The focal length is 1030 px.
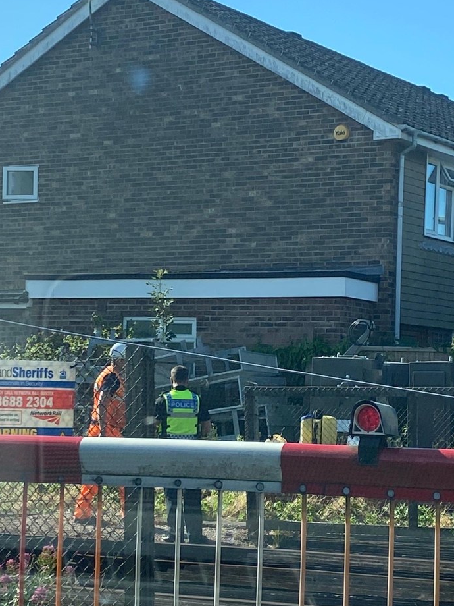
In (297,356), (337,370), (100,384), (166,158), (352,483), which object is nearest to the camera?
(352,483)

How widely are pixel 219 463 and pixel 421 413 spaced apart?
637 cm

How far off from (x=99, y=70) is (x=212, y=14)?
2.58 metres

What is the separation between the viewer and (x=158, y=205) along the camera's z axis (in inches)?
755

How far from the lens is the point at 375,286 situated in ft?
55.5

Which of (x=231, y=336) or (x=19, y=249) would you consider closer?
(x=231, y=336)

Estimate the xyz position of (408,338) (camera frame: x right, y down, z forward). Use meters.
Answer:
(3.14, 0.61, 17.79)

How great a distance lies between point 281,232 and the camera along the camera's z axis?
17941mm

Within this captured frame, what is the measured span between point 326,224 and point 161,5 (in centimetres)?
547

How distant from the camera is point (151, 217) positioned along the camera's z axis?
19.2 meters

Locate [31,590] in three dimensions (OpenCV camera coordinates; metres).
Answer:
(-0.89, 1.31, 4.69)

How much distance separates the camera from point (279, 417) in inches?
493

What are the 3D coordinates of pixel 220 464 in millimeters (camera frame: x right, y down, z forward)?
(-28, 653, 4171)

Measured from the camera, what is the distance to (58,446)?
4353 millimetres

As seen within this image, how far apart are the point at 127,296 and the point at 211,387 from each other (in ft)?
11.1

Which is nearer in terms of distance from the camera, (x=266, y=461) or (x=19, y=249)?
(x=266, y=461)

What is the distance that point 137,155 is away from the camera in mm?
19435

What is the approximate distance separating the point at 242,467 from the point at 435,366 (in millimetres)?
8366

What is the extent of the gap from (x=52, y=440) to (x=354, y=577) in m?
2.57

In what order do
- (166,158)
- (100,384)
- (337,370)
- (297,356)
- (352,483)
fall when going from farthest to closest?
1. (166,158)
2. (297,356)
3. (337,370)
4. (100,384)
5. (352,483)

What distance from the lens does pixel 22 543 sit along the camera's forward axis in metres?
4.40

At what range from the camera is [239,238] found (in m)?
18.3

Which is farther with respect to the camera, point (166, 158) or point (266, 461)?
point (166, 158)
